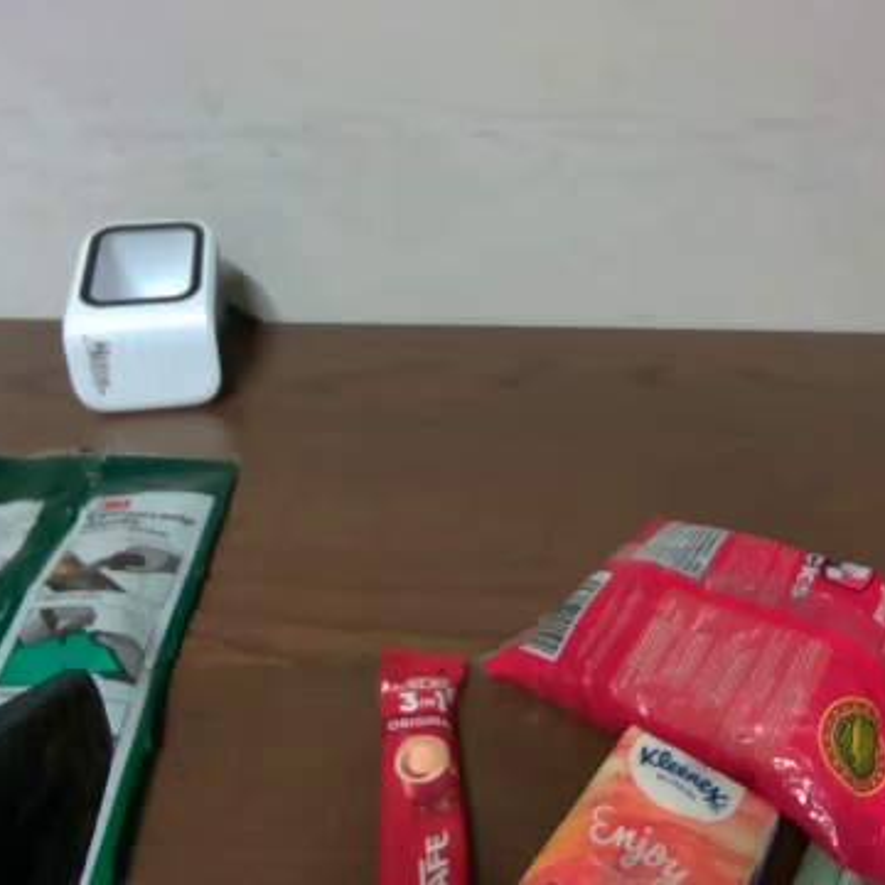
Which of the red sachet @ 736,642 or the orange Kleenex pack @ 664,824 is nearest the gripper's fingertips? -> My pick is the orange Kleenex pack.
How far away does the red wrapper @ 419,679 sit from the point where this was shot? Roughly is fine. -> The camera is 30 centimetres from the red wrapper @ 419,679.
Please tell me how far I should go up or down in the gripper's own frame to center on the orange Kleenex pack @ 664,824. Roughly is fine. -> The TCP, moving up or down in the gripper's frame to center on the orange Kleenex pack @ 664,824, needs to go 13 centimetres down.
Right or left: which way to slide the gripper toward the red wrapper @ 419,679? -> I'd say left.
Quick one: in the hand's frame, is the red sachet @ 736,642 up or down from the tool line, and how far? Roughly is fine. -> In the gripper's frame, the vertical correction needed to align with the red sachet @ 736,642 is 11 centimetres down.
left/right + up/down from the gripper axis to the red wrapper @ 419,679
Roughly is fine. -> Aligning the claw with the red wrapper @ 419,679 in gripper coordinates takes 3 centimetres left and 13 centimetres down.
